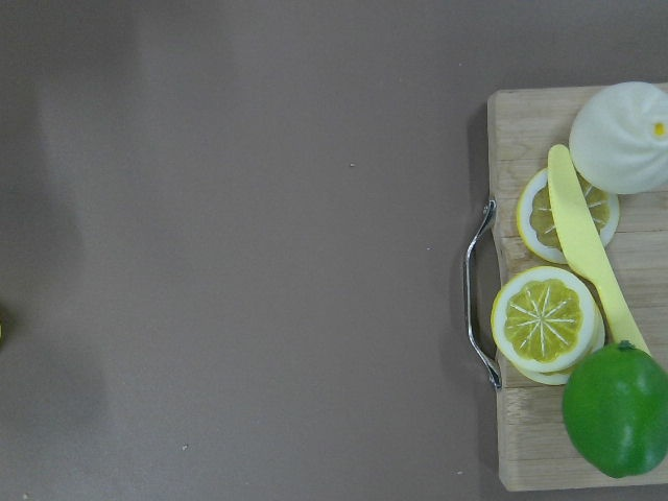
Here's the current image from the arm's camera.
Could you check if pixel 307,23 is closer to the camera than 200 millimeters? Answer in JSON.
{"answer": false}
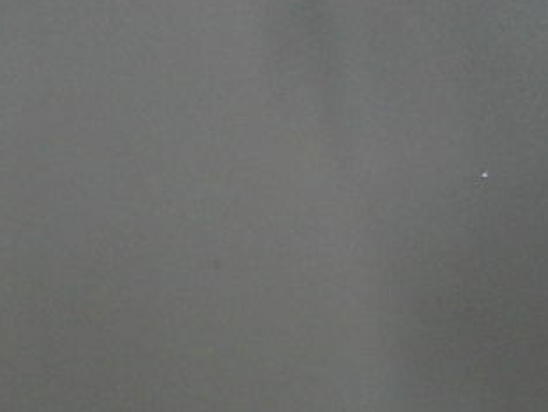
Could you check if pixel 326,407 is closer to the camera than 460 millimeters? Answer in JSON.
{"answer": true}
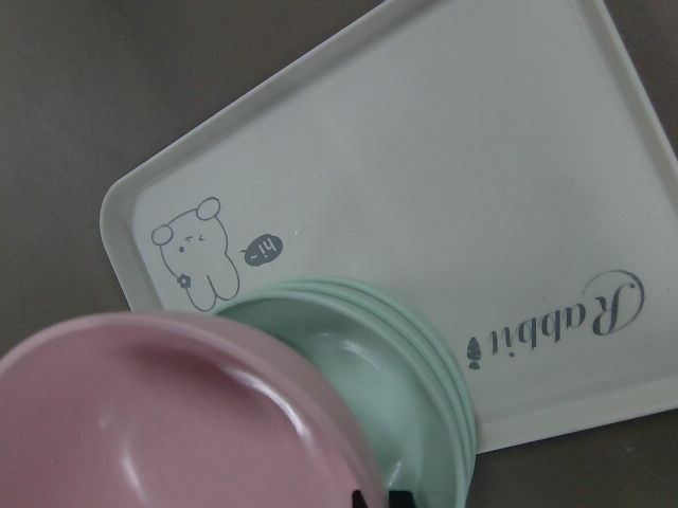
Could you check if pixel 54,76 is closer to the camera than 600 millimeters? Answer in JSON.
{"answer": true}
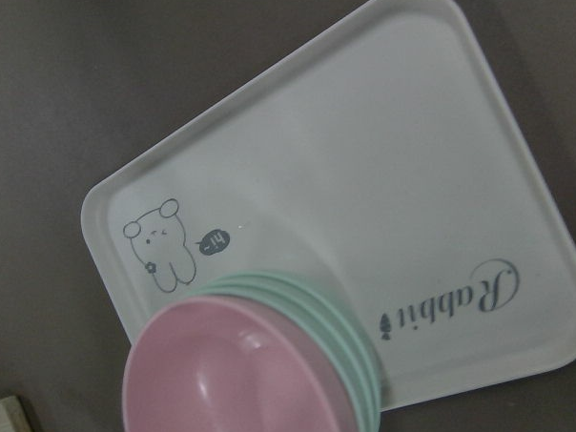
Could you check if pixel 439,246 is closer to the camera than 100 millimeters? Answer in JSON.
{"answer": false}
